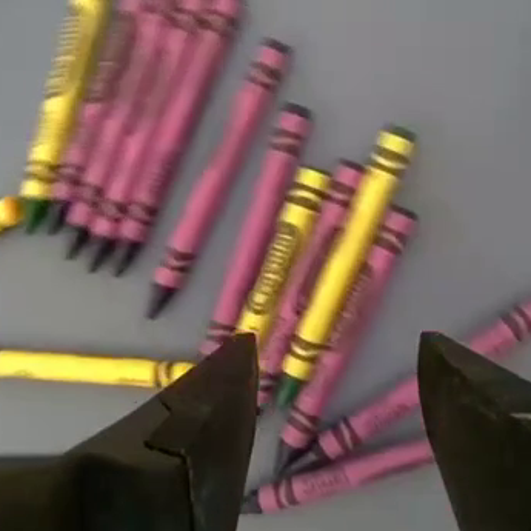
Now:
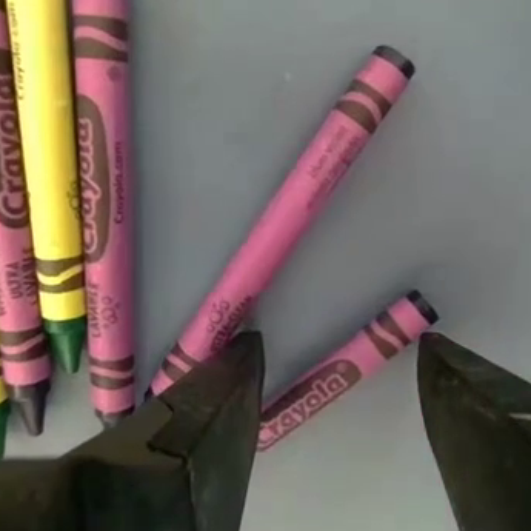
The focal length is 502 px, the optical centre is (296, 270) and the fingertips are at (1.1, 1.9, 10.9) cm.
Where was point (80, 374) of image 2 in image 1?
[280, 412]
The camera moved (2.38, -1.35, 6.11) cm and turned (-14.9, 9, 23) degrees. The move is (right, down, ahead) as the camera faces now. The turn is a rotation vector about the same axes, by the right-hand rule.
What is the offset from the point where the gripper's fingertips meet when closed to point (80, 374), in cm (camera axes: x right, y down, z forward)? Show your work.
Same point in image 1: (280, 412)
Lens distortion: small
Corrected for the turn = (280, 412) rotated by (14.9, -9, -23) degrees = (234, 292)
Shift in x = 234 - 80 = 154 px
Pixels from centre = 234 - 296 = -62 px
Depth = (focal length * move right - pixels from centre * move ahead) / shift = (502 * 2.38 - (-62) * 6.11) / 154 = (1194.76 - (-378.82)) / 154 = 1573.58 / 154 = 10.2 cm
Right of the camera = (x - centre x) * depth / focal length = (80 - 296) * 10.2 / 502 = -4.4 cm
Down from the camera = (y - centre y) * depth / focal length = (374 - 270) * 10.2 / 502 = 2.1 cm
From the fingertips = (right, down, depth) - fingertips = (-4.4, 2.1, 10.2) - (1.1, 1.9, 10.9) = (-5.5, 0.2, -0.7) cm
Between the fingers? no
